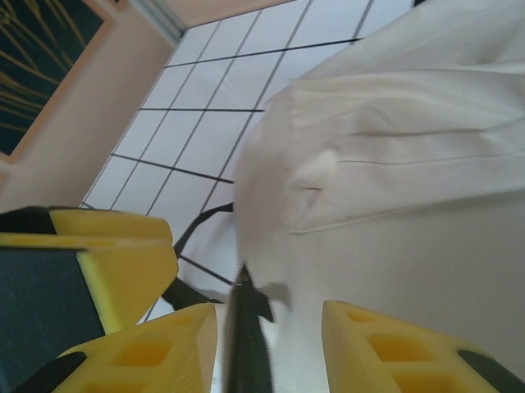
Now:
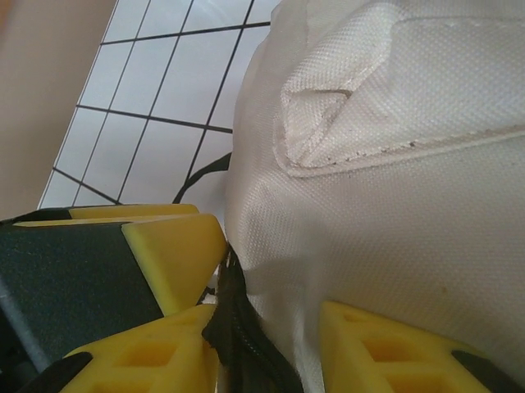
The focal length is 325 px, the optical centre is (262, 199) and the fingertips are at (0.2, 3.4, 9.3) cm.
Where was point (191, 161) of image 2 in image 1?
[204, 203]
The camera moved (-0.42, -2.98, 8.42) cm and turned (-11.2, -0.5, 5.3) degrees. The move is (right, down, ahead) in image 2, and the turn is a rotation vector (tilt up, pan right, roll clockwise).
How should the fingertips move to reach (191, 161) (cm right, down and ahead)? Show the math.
In image 1: (204, 203)
Lens distortion: small
Corrected for the turn = (204, 203) rotated by (11.2, 0.5, -5.3) degrees = (204, 144)
Parallax in y = 144 - 161 = -17 px
Pixels from centre = 144 - 199 = -55 px
Depth = (focal length * move down - pixels from centre * move ahead) / parallax = (325 * (-2.98) - (-55) * 8.42) / (-17) = (-968.5 - (-463.1)) / (-17) = -505.4 / (-17) = 29.7 cm
Right of the camera = (x - centre x) * depth / focal length = (191 - 262) * 29.7 / 325 = -6.5 cm
Down from the camera = (y - centre y) * depth / focal length = (161 - 199) * 29.7 / 325 = -3.5 cm
Offset = (right, down, depth) - fingertips = (-6.5, -3.5, 29.7) - (0.2, 3.4, 9.3) = (-6.7, -6.9, 20.4) cm
If I closed now, would that point be between the fingertips? no
